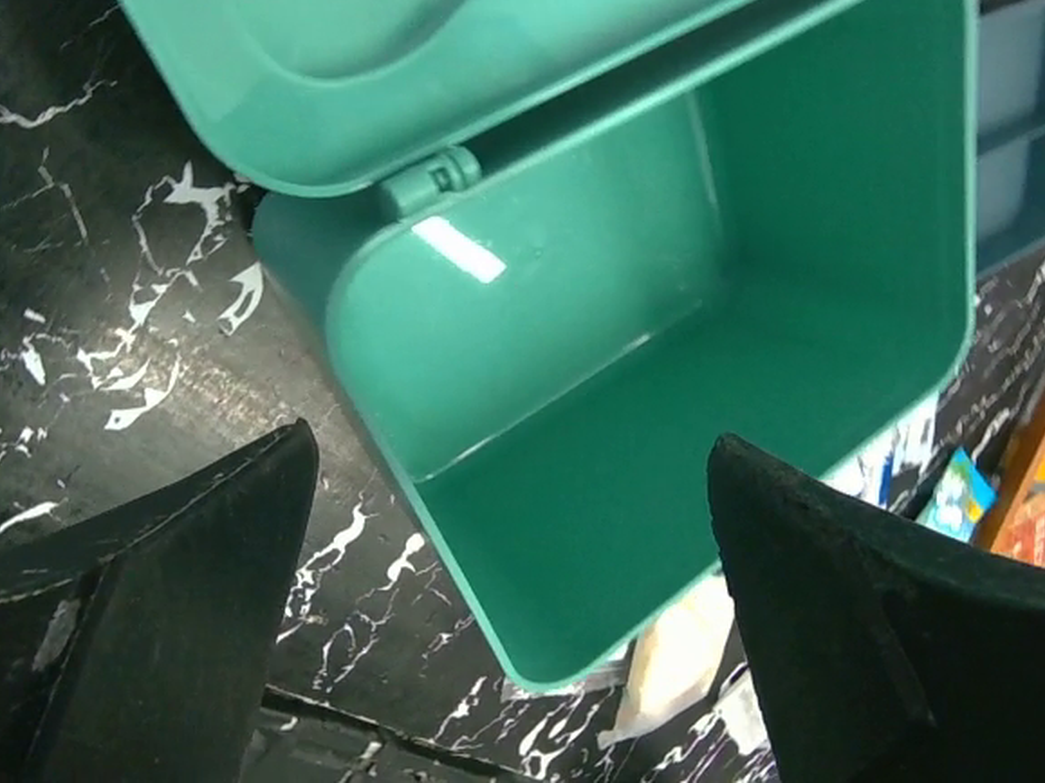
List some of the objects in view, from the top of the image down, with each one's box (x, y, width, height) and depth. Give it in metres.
blue plastic packet: [917, 449, 79, 92], 0.564 m
beige plastic packet: [597, 576, 138, 173], 0.418 m

